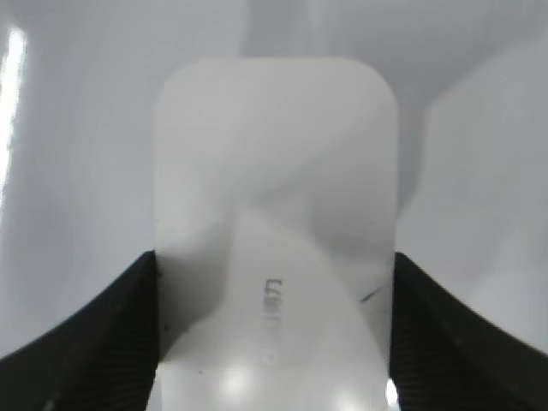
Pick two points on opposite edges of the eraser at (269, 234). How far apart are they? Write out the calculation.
Physical span ≈ 5.9 cm
Endpoints: (155, 234), (394, 234)
Span in pixels = 394 − 155 = 239 px
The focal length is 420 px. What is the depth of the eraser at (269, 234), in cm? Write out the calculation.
Depth = focal length × physical span / span in pixels = 420 × 5.9 / 239 = 10.4 cm
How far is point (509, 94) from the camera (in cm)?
17.2
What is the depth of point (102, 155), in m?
0.186
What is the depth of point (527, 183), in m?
0.183
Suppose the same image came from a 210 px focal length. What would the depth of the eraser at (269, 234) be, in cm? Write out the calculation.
Depth = focal length × physical span / span in pixels = 210 × 5.9 / 239 = 5.2 cm
